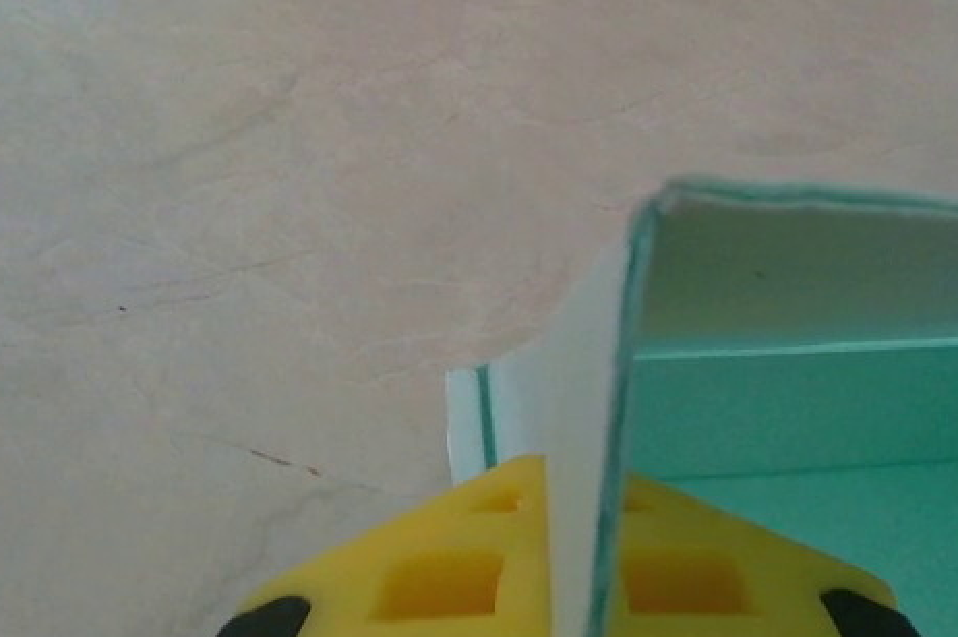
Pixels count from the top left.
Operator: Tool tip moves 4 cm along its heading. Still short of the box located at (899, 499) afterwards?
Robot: yes
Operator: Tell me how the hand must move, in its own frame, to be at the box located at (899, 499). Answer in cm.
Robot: right by 8.6 cm; down by 8.4 cm; forward by 8.2 cm
